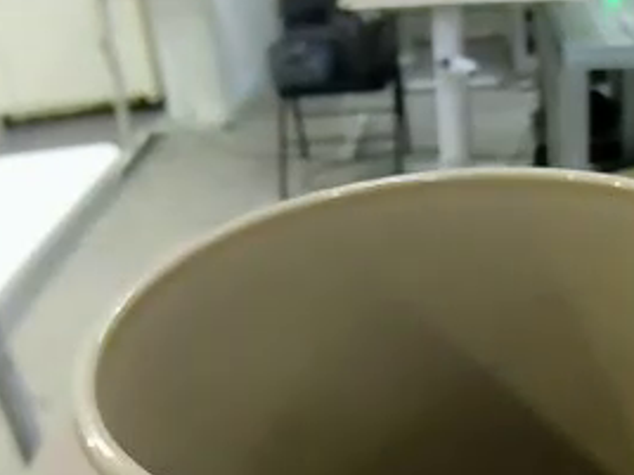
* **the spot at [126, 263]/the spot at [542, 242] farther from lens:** the spot at [126, 263]
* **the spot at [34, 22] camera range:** 13 ft
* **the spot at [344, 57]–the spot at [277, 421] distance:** 9 ft
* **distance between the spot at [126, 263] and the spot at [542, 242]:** 9 ft
